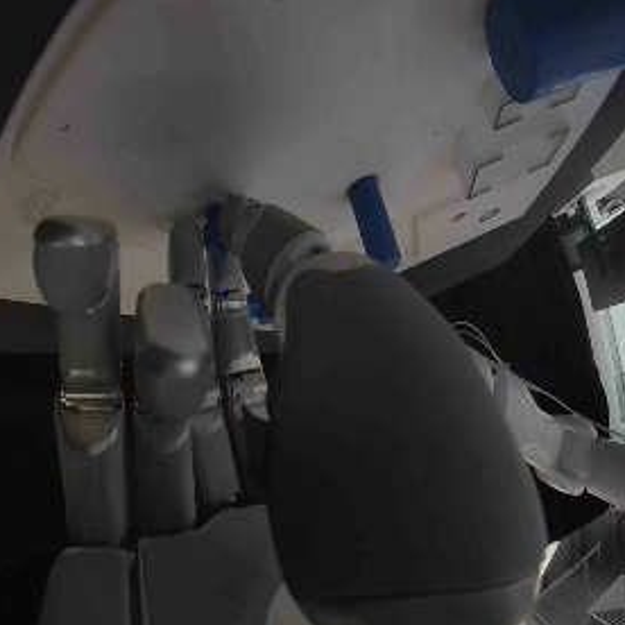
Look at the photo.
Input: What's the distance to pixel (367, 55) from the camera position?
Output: approx. 0.080m
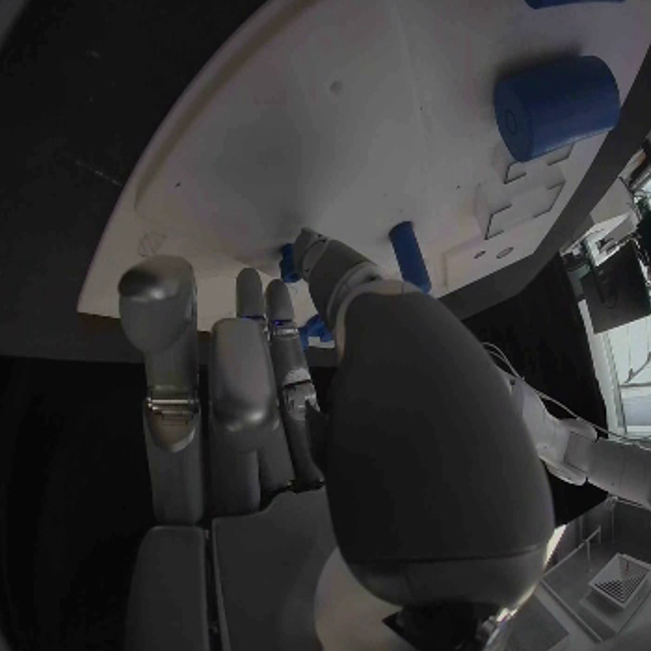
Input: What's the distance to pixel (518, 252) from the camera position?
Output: approx. 0.278m
